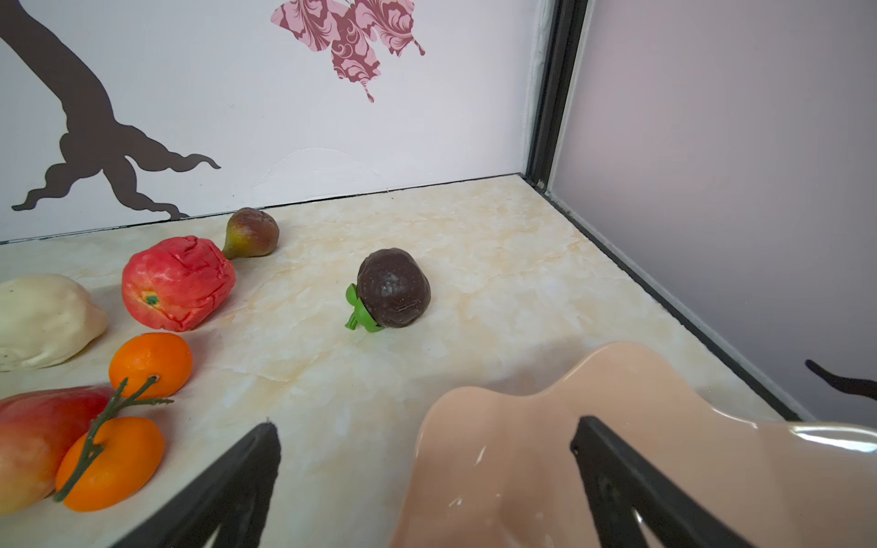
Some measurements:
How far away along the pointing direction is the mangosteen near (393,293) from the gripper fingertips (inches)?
5.1 in.

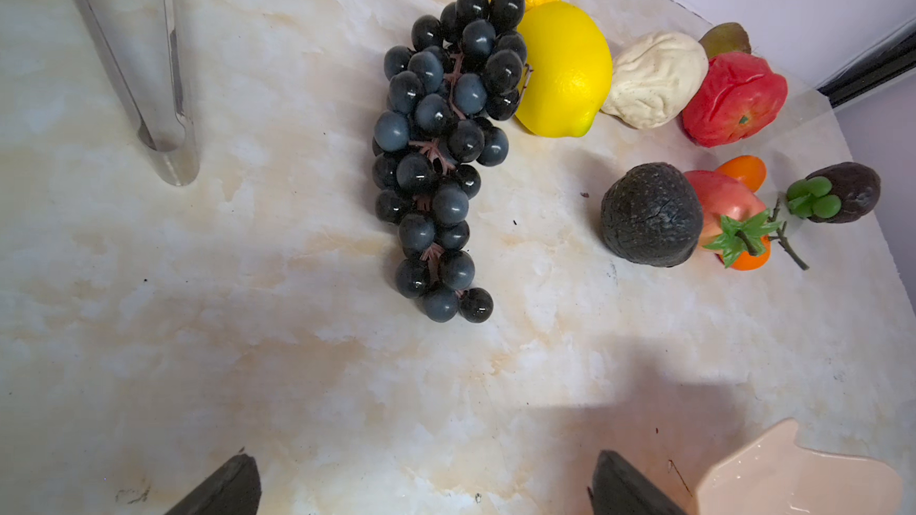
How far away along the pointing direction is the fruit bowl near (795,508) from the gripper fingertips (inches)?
2.7 in.

